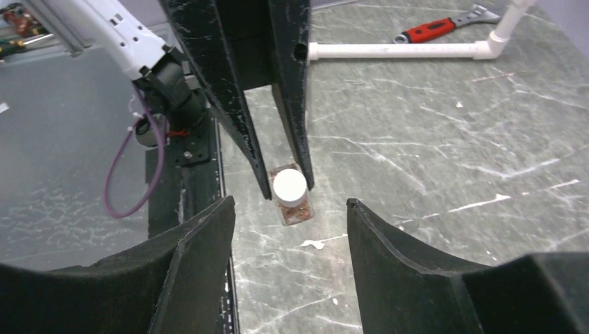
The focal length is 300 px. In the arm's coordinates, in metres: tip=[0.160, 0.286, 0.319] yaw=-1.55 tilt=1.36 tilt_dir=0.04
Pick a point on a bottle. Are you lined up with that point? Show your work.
Bottle: at (292, 203)
Going straight down, the gripper lands at: (288, 203)
Offset right in the image ≈ 0.003 m
Offset up in the image ≈ -0.001 m
Image right, in the arm's axes = (cos(yaw), sin(yaw)) = (cos(-1.55), sin(-1.55)) = (0.021, -1.000)
Image up, in the arm's axes = (-sin(yaw), cos(yaw)) = (1.000, 0.021)
Move = offset right · image right + offset up · image up = 0.003 · (0.021, -1.000) + (-0.001) · (1.000, 0.021) = (-0.001, -0.003) m
Goal = tip + move = (0.160, 0.286) + (-0.001, -0.003) = (0.159, 0.283) m
Distance to move = √((-0.001)² + (-0.003)²) = 0.003 m
Lined up (within 0.02 m)? 0.003 < 0.02, so yes
